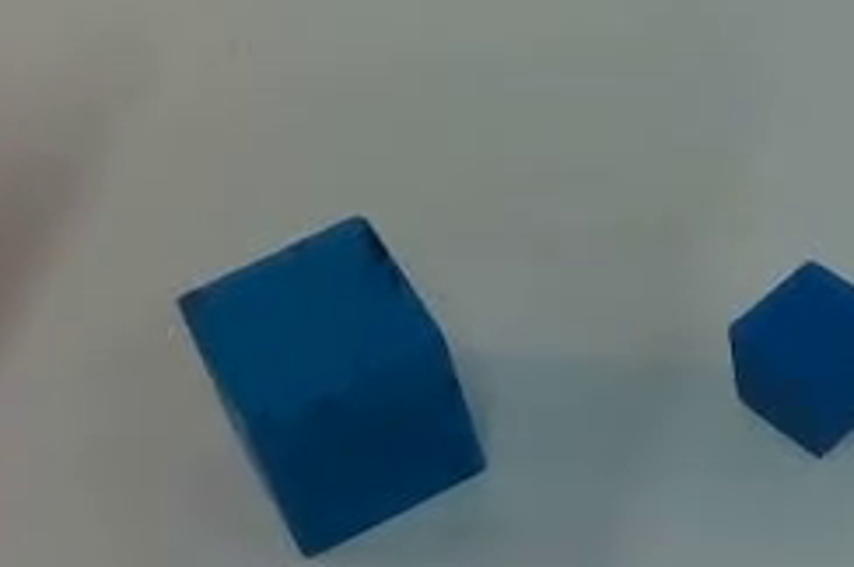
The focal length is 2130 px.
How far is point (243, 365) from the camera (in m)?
0.48
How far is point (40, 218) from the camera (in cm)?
59.7
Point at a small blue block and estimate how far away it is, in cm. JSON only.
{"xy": [320, 341], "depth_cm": 48.2}
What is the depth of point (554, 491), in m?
0.51
